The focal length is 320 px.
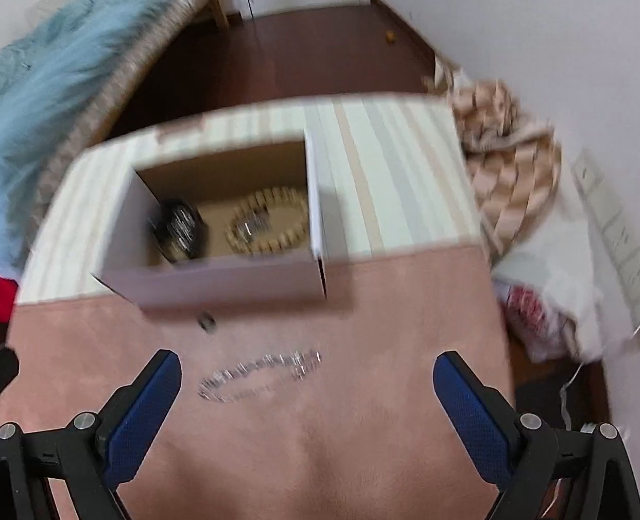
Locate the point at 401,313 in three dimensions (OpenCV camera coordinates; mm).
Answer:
(66, 43, 247)

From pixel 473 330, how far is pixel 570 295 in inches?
16.20

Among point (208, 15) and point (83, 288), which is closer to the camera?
point (83, 288)

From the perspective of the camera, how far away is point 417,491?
0.589 ft

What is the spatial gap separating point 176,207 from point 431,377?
0.918ft

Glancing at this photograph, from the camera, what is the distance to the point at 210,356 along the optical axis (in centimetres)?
24.3

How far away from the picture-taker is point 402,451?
0.644 feet

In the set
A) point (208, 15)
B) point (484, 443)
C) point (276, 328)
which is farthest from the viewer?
point (208, 15)

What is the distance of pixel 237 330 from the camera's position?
25.1 cm

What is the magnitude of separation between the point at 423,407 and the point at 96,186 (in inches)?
18.78

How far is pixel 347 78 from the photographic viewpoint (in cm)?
120.1

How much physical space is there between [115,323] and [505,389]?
14.09 inches

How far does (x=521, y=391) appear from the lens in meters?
0.571

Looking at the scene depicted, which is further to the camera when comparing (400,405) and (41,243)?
(41,243)

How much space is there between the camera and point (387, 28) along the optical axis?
1480 millimetres

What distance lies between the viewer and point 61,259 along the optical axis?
0.309m

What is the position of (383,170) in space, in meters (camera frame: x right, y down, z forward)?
(0.067, -0.094, 0.321)
